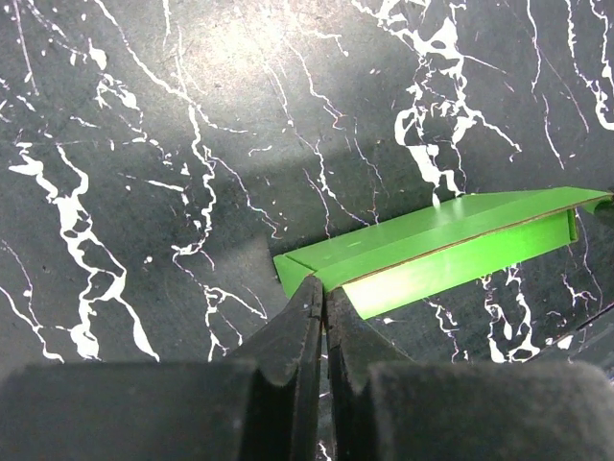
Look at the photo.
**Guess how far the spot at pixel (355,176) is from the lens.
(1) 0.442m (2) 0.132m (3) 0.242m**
3

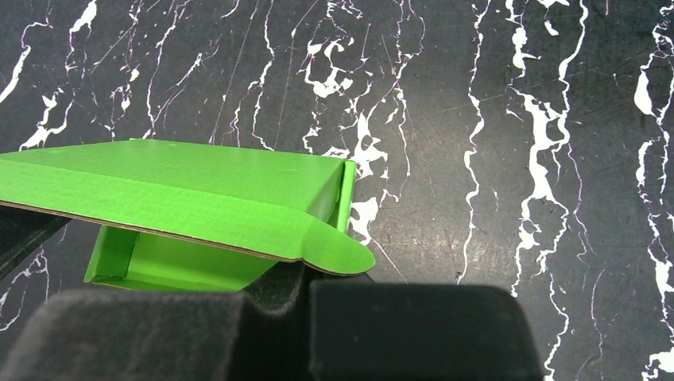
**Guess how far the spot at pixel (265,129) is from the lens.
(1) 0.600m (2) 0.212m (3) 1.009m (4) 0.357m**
2

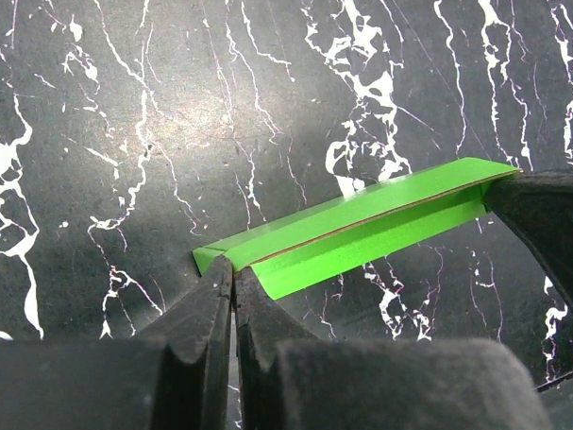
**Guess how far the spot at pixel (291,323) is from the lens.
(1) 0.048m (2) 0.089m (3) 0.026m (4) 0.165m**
2

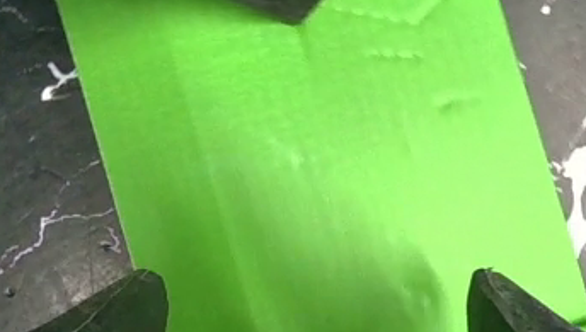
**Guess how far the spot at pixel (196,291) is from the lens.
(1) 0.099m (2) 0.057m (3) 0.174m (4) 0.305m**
3

